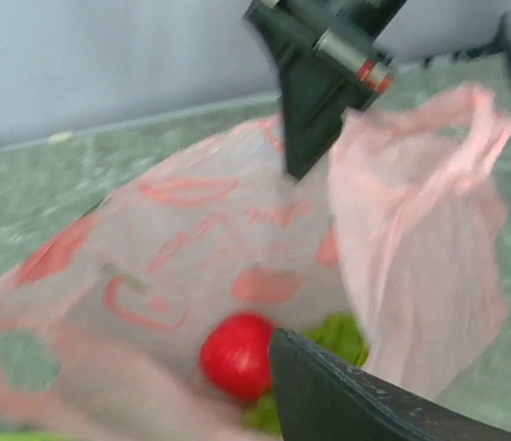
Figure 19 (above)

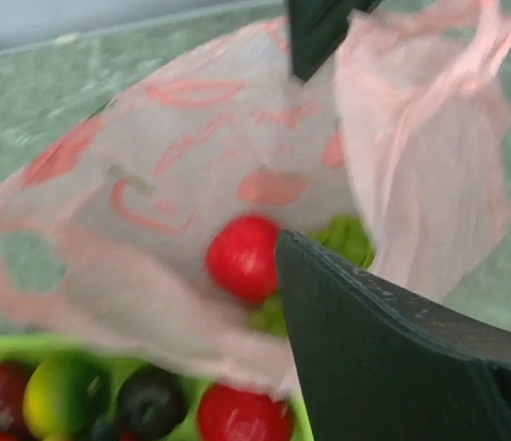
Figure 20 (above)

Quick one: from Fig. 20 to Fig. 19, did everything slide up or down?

Down.

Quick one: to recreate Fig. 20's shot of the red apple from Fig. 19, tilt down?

Yes.

